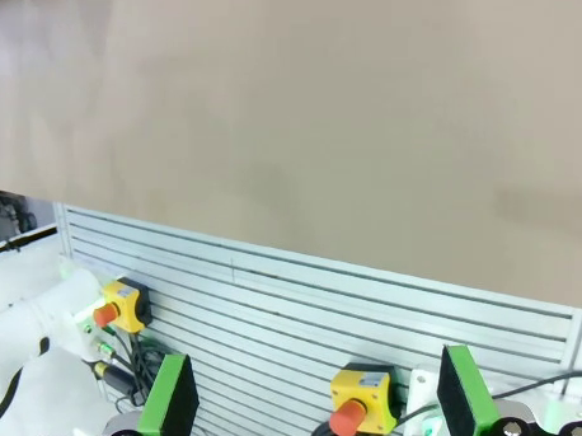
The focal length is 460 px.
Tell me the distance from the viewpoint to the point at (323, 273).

23.7 inches.

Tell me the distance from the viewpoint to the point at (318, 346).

25.4 inches.

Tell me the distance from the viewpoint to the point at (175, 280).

30.7 inches.

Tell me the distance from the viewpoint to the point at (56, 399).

41.1 inches.

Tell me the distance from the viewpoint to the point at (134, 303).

31.9 inches.

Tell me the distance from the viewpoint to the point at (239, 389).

30.7 inches.

